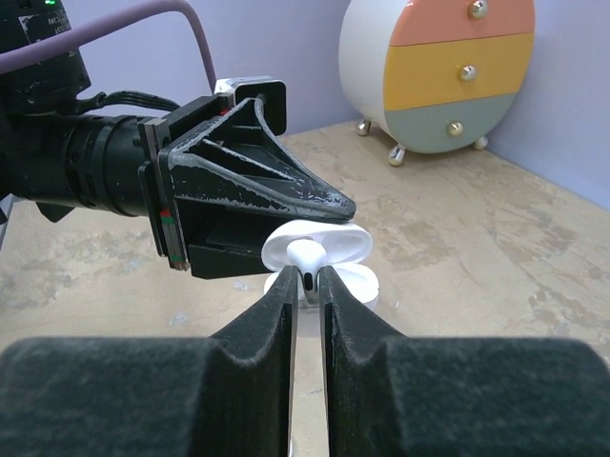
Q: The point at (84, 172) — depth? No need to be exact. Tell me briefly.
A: It's roughly 8 in from the lens.
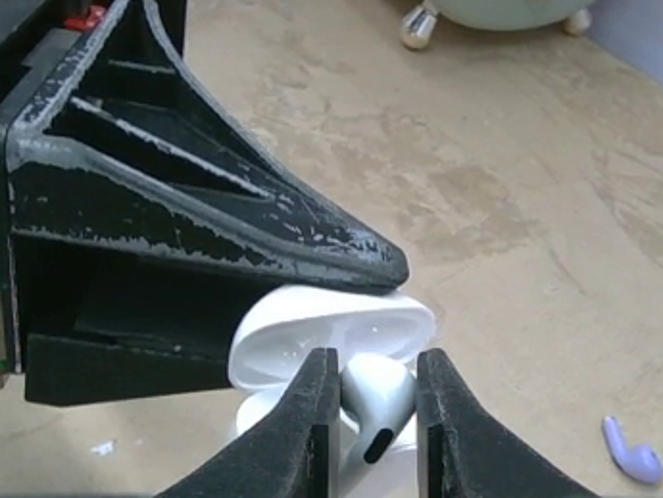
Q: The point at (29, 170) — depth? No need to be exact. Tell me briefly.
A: It's roughly 6 in from the lens.
